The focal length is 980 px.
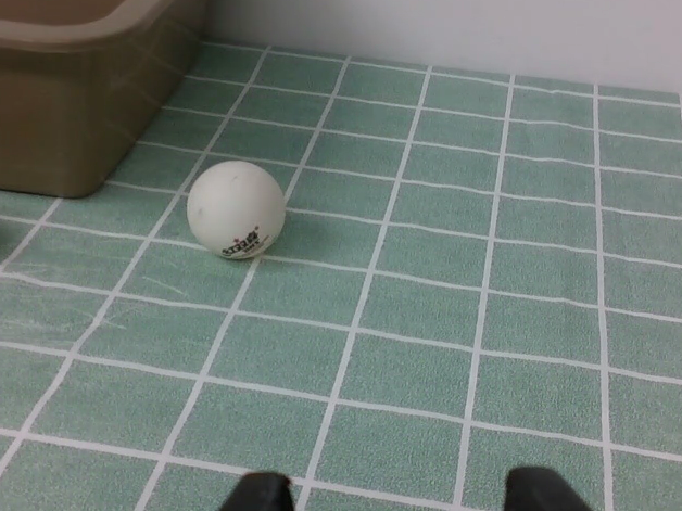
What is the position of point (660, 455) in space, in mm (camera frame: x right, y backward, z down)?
(109, -333, 68)

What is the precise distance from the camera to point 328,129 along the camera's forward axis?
20.34 inches

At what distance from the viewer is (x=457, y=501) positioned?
0.31 meters

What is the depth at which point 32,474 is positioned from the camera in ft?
1.03

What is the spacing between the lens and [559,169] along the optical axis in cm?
49.3

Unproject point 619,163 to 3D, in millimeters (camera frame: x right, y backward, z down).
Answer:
(143, -503, -47)

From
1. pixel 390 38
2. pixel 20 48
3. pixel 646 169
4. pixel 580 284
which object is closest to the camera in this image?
pixel 20 48

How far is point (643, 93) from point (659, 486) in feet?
1.02

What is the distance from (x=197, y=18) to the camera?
1.767ft

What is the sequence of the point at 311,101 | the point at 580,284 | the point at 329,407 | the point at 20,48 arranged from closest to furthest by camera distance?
the point at 329,407 → the point at 20,48 → the point at 580,284 → the point at 311,101

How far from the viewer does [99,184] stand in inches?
17.79

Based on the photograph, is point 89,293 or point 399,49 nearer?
point 89,293

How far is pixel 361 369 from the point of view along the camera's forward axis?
1.187 feet

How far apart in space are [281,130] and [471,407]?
0.711 feet

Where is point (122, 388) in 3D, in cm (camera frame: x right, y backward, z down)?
(-7.7, -34.7, 4.7)

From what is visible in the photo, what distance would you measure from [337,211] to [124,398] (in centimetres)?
14.8

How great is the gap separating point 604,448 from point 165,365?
158mm

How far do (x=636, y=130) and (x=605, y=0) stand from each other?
7.8 centimetres

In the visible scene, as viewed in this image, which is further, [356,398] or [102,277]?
[102,277]

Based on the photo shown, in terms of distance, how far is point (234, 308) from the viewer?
1.269 feet

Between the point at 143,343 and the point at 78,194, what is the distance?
10.6cm

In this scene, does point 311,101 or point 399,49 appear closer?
point 311,101

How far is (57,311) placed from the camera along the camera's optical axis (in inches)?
14.97
